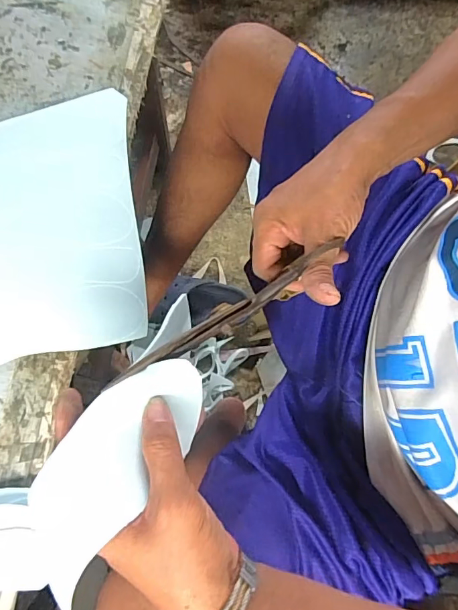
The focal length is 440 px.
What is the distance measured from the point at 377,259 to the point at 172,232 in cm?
31.4

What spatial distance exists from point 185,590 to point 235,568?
4.1cm

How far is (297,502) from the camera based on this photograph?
0.45 metres

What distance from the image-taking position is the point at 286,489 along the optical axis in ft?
1.52

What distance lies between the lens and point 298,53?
1.654 feet

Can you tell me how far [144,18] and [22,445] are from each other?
580 mm

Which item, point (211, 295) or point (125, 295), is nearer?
point (125, 295)

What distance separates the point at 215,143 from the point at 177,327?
0.33 m

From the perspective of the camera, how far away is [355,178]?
1.136ft

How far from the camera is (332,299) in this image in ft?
1.04

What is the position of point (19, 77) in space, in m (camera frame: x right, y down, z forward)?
(-0.282, -0.306, 0.561)

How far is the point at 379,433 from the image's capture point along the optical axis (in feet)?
1.47

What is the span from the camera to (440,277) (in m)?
0.34

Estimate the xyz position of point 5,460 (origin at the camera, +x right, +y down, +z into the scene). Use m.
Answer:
(-0.254, 0.173, 0.493)

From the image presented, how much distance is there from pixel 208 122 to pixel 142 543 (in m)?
0.48

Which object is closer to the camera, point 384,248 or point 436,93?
point 436,93

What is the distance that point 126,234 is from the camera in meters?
0.55

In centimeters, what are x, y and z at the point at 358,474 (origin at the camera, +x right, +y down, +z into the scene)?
(12.4, 16.3, 44.6)

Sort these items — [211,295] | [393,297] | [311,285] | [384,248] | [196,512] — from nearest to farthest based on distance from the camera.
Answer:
[196,512], [311,285], [393,297], [384,248], [211,295]

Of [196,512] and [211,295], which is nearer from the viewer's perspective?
[196,512]

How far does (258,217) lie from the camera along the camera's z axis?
1.189 ft

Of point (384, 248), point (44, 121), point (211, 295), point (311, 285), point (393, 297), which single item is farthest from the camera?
point (211, 295)

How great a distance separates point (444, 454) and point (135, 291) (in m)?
0.38
